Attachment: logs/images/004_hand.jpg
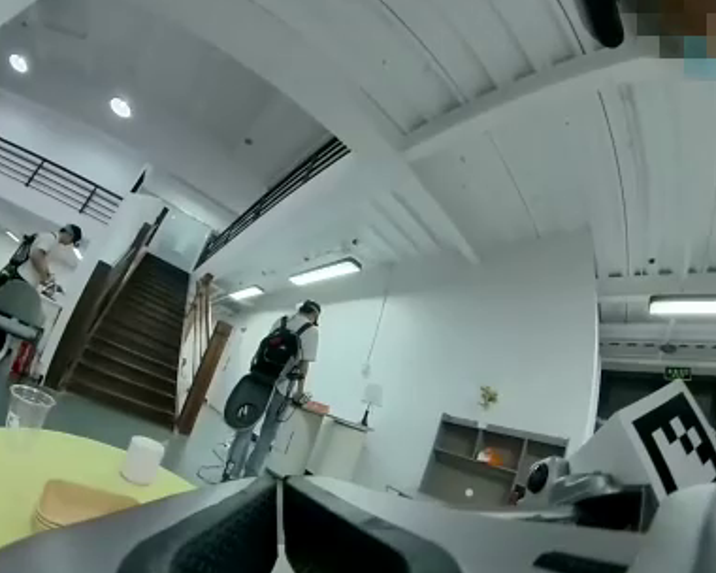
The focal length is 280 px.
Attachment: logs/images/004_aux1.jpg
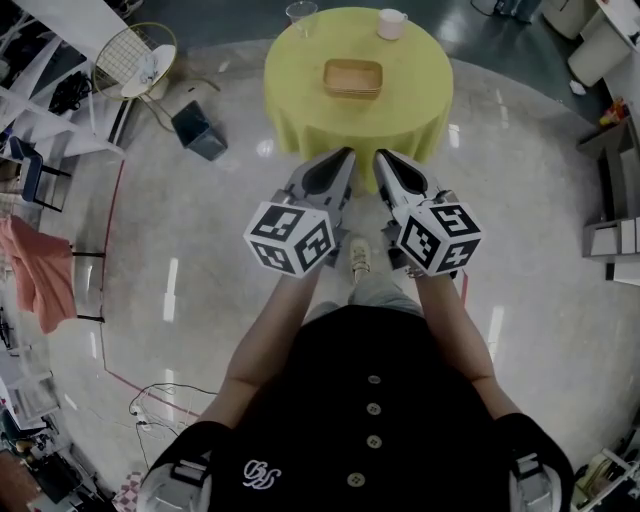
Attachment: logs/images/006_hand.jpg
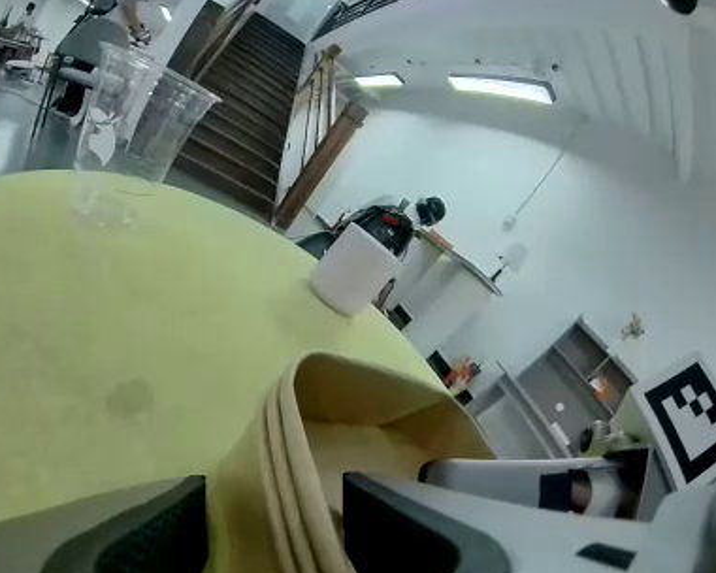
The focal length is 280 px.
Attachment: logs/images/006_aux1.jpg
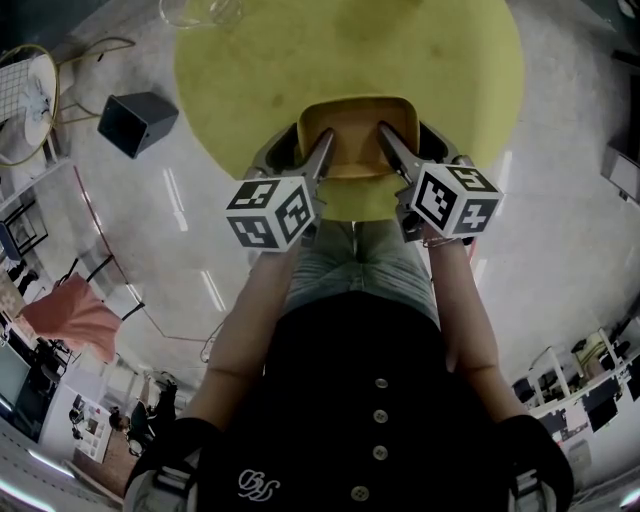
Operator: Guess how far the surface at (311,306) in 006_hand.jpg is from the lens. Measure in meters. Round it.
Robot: Roughly 0.3 m
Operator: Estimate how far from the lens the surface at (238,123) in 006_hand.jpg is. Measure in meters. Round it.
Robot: Roughly 2.7 m
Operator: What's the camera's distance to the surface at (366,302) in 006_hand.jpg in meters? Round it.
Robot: Roughly 0.4 m
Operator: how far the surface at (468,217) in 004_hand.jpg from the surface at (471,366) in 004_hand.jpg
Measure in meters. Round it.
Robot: Roughly 1.2 m
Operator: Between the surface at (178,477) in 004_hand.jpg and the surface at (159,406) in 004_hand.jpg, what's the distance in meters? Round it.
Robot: Roughly 2.5 m
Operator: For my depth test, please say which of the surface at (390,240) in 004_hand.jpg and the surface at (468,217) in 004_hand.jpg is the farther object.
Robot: The surface at (390,240) in 004_hand.jpg
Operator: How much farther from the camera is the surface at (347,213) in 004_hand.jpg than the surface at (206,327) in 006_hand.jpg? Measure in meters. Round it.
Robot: 2.6 m
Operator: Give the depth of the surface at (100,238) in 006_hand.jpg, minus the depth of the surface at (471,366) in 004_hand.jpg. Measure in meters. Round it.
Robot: -2.0 m
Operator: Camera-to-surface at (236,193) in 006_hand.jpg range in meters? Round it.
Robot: Roughly 2.4 m
